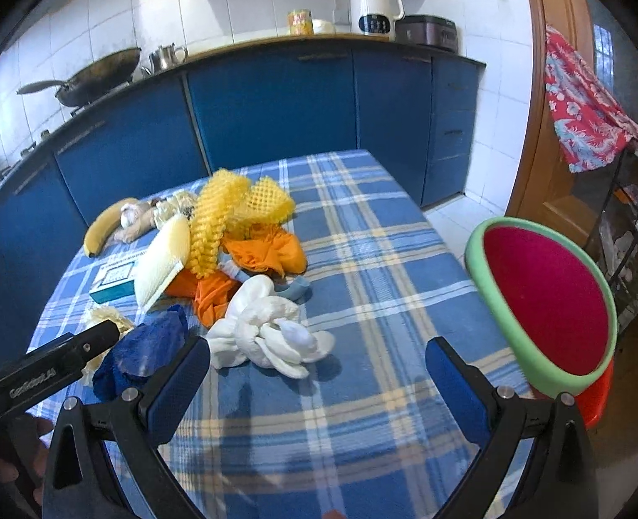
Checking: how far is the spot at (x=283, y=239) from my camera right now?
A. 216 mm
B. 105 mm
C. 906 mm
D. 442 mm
A
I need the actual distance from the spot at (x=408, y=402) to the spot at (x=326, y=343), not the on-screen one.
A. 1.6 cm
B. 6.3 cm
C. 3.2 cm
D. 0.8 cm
B
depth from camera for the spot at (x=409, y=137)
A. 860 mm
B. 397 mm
A
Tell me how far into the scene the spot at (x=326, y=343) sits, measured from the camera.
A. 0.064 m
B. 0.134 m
B
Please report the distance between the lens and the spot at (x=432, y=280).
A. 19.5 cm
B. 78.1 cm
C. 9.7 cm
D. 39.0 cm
A
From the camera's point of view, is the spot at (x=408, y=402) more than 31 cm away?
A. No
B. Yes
A
